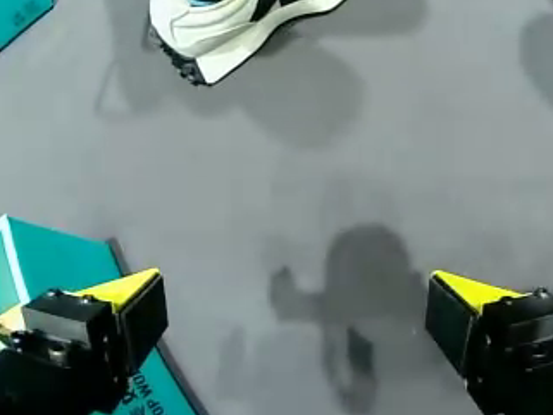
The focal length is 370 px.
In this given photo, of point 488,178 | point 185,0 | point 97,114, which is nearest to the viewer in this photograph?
point 185,0

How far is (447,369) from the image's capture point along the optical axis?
27.6cm

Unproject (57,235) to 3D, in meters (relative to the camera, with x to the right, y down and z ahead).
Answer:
(-0.182, 0.030, 0.265)

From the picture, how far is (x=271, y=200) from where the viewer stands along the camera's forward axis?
32.8 cm

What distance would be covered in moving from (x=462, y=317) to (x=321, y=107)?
28.3 cm

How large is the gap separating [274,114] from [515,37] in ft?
0.969

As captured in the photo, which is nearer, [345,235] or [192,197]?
[345,235]

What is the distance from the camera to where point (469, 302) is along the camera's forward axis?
0.276ft

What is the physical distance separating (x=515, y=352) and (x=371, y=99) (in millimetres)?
304

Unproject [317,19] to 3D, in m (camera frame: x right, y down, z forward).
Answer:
(0.043, -0.204, 0.358)

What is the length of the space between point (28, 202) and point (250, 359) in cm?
31.0

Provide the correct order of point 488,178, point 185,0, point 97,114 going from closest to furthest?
point 185,0, point 488,178, point 97,114

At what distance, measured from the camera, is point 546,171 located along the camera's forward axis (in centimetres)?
28.9

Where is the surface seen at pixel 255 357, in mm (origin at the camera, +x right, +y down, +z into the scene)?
(-20, 133, 303)

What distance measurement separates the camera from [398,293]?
0.296 m

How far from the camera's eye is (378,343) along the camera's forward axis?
0.953 ft

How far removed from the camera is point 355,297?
11.84 inches

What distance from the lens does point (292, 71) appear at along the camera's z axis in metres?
0.350

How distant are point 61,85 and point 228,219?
0.293 m

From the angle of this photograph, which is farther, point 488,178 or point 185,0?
point 488,178

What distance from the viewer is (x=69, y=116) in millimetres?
381

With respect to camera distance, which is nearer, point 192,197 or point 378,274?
point 378,274

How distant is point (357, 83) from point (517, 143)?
17.6cm
